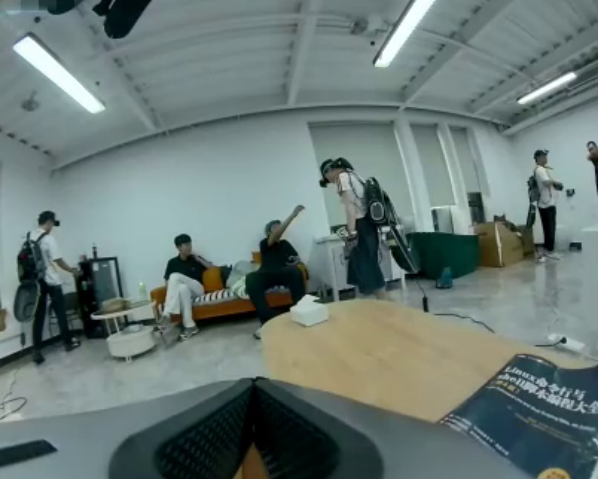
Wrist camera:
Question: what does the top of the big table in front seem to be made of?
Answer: light wood

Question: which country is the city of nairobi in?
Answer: kenya

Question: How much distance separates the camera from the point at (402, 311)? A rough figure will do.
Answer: around 0.7 m

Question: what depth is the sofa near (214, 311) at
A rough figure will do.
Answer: around 2.1 m

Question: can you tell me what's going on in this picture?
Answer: it's a wide view of a white room where some people with headsets and backpacks stand around while others sit, with a table holding a book and a tissue box up front.

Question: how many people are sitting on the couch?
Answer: two people

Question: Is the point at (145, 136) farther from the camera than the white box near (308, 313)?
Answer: yes

